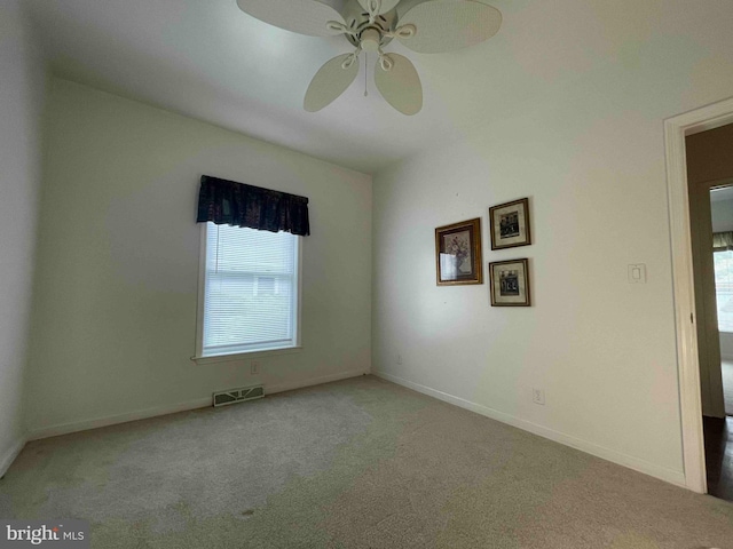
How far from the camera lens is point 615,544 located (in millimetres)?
1305

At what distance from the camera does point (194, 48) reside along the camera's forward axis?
1995 mm

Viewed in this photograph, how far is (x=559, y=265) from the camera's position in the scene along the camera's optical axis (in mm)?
2291

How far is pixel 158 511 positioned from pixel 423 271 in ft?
9.26

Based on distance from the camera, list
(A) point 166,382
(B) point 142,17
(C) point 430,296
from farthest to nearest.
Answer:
(C) point 430,296 → (A) point 166,382 → (B) point 142,17

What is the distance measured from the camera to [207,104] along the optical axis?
2.64 m

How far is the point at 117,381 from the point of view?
2.49m

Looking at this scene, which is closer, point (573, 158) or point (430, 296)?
point (573, 158)

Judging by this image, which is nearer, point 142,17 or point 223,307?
point 142,17

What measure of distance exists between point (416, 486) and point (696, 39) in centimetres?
301

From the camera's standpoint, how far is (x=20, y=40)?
1.72 m

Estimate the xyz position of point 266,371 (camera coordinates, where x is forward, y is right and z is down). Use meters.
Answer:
(3.24, -1.07, 1.04)

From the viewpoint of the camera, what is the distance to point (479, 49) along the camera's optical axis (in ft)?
6.46

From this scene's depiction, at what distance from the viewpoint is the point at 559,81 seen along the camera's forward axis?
2.25m

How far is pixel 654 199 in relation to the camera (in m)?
1.86

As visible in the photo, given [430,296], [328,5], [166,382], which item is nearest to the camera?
[328,5]

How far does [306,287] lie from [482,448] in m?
2.36

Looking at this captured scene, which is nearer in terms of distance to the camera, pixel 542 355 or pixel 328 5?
pixel 328 5

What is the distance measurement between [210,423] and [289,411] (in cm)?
65

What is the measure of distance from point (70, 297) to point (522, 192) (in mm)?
3709

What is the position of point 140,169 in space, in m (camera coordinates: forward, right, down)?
(2.65, -1.98, -0.92)

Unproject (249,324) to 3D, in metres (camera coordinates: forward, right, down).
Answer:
(3.20, -1.24, 0.53)

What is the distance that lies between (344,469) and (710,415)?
11.0 ft
